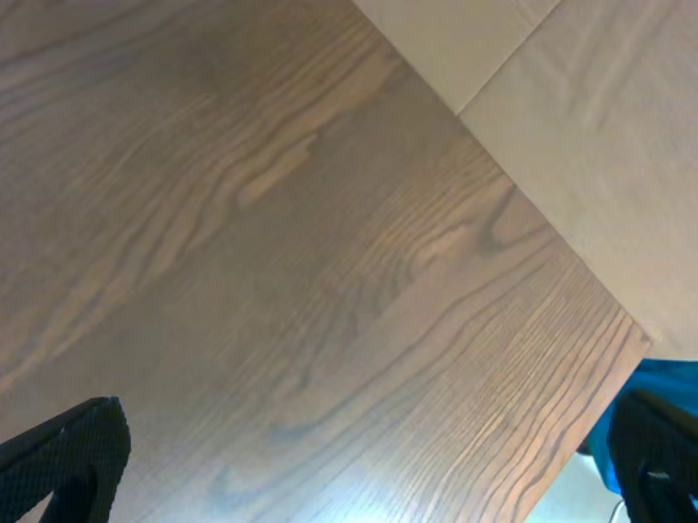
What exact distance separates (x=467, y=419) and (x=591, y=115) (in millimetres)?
331

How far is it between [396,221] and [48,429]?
0.474m

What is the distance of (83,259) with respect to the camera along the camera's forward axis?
454mm

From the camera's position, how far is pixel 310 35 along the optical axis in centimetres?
55.4

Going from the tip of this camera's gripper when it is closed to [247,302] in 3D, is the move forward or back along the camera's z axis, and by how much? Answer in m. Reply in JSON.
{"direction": "forward", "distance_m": 0.385}

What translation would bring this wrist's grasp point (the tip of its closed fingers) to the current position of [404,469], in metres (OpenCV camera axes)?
(0.056, 0.180, 0.389)

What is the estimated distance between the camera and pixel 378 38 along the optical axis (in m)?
0.575

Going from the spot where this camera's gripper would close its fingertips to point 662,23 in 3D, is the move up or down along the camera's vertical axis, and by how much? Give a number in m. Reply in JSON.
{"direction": "up", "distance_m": 0.207}

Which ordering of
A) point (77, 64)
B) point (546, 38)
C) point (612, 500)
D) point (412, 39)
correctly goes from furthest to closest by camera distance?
1. point (612, 500)
2. point (412, 39)
3. point (77, 64)
4. point (546, 38)

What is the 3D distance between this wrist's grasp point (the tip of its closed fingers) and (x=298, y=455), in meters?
0.404

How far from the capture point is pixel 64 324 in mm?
440

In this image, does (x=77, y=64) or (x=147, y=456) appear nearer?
(x=147, y=456)

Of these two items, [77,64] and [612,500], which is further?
[612,500]

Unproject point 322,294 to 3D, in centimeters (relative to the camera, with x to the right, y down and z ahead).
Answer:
(-2.8, 3.4, 49.9)

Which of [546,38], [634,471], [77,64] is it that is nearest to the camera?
[634,471]

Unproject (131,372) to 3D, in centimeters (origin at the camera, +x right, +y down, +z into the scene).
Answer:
(-20.3, 10.4, 44.5)

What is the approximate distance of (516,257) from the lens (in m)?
0.559

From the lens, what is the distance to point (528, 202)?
0.578 metres

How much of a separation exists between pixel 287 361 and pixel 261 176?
0.197m

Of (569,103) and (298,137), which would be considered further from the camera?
(298,137)

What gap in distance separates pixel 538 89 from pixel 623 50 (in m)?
0.094

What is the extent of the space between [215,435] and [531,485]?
342 millimetres

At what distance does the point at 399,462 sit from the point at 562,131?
1.232 feet

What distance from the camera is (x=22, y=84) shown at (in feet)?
1.547

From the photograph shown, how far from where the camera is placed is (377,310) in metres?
0.509

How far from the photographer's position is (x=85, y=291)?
449 millimetres

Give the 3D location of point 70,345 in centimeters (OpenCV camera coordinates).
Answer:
(-25.6, 7.7, 43.8)
